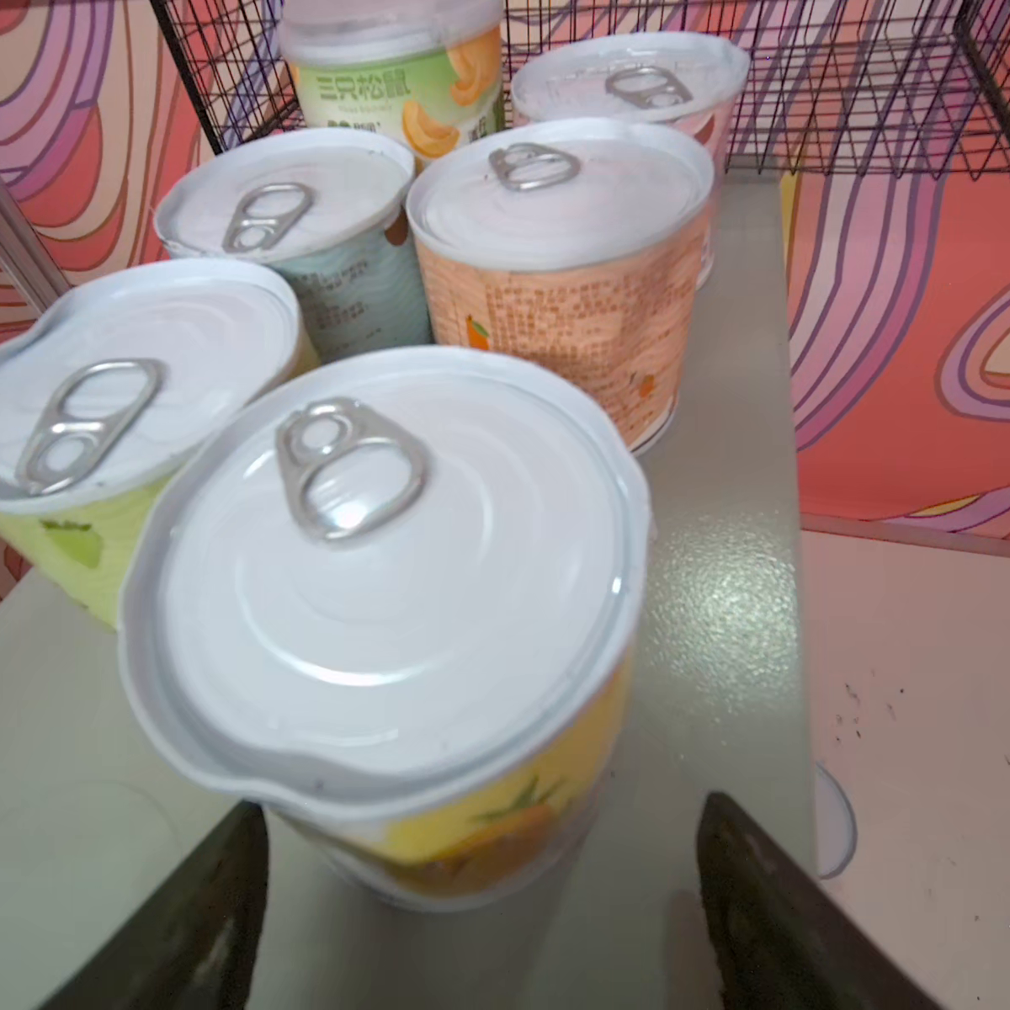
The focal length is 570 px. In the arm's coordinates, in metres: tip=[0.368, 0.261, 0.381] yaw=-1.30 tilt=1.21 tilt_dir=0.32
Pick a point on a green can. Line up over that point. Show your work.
Green can: pixel (110, 412)
Where the gripper would land: (466, 825)
Offset right in the picture ≈ -0.065 m
Offset up in the picture ≈ 0.062 m
Picture right, in the arm's axes = (cos(yaw), sin(yaw)) = (cos(-1.30), sin(-1.30)) = (0.267, -0.964)
Picture up, in the arm's axes = (-sin(yaw), cos(yaw)) = (0.964, 0.267)
Move = offset right · picture right + offset up · picture up = -0.065 · (0.267, -0.964) + 0.062 · (0.964, 0.267) = (0.042, 0.079) m
Target = tip + move = (0.368, 0.261) + (0.042, 0.079) = (0.410, 0.340) m
Distance to move = √(0.042² + 0.079²) = 0.089 m
Lined up before the move (within 0.02 m)? 0.089 ≥ 0.02, so no
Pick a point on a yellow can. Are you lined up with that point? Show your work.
Yellow can: pixel (389, 593)
Where the gripper would land: (466, 825)
Offset right in the picture ≈ -0.006 m
Offset up in the picture ≈ 0.017 m
Picture right, in the arm's axes = (cos(yaw), sin(yaw)) = (cos(-1.30), sin(-1.30)) = (0.267, -0.964)
Picture up, in the arm's axes = (-sin(yaw), cos(yaw)) = (0.964, 0.267)
Move = offset right · picture right + offset up · picture up = -0.006 · (0.267, -0.964) + 0.017 · (0.964, 0.267) = (0.015, 0.010) m
Target = tip + move = (0.368, 0.261) + (0.015, 0.010) = (0.383, 0.271) m
Distance to move = √(0.015² + 0.010²) = 0.018 m
Lined up (within 0.02 m)? 0.018 < 0.02, so yes
